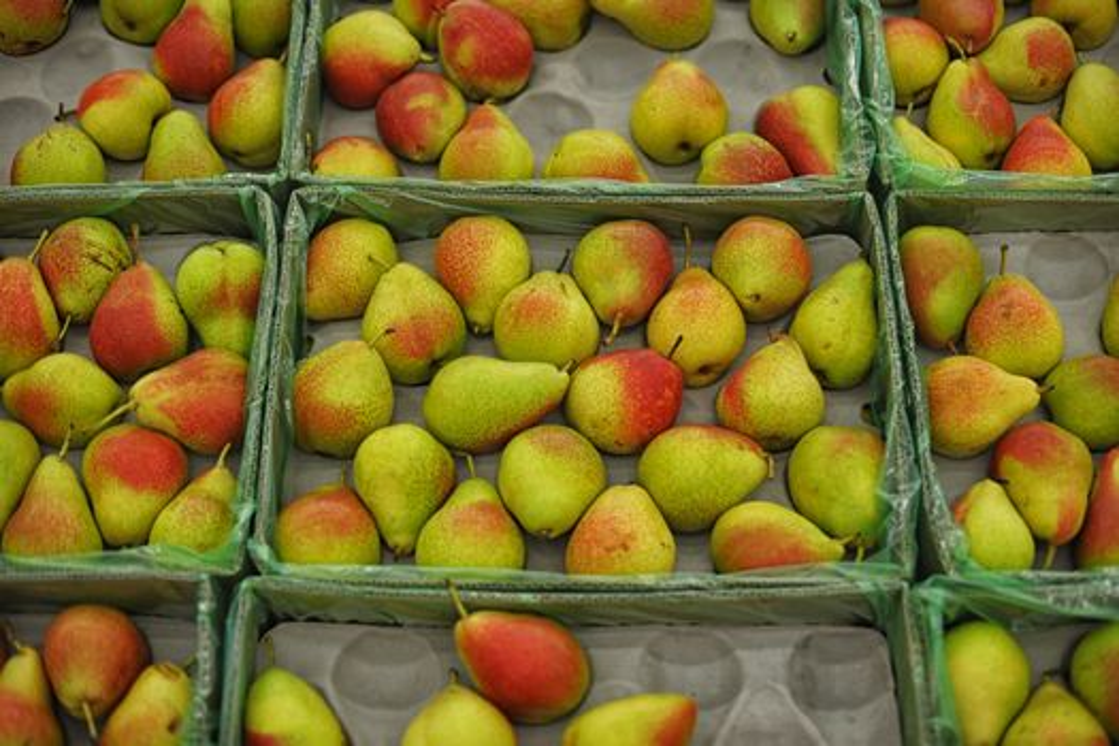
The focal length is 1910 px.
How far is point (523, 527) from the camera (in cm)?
119.3
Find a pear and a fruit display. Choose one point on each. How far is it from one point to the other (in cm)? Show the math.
Pear: pixel (491, 401), depth ≈ 119.9 cm
Fruit display: pixel (578, 393), depth ≈ 121.0 cm
Gap in the image plane ≈ 5.5 cm
Depth gap = 121.0 - 119.9 = 1.1 cm
Total distance = √(gap in the image plane² + depth gap²) = √(5.5² + 1.1²) = 5.6 cm
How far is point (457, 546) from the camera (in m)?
1.16
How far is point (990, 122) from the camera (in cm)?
130.5
